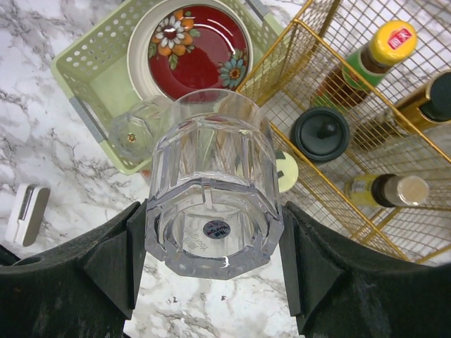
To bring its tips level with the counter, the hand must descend 12 inches.
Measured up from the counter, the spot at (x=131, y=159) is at 3 inches.
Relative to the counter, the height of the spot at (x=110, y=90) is 0 inches.
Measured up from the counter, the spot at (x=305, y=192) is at 0 inches.
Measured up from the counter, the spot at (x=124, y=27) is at 2 inches.
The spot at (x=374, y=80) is 7 inches above the counter.
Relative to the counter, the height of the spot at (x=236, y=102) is 11 inches.
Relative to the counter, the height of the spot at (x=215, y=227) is 13 inches.
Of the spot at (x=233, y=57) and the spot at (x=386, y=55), the spot at (x=386, y=55) is higher.
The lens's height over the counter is 18 inches.
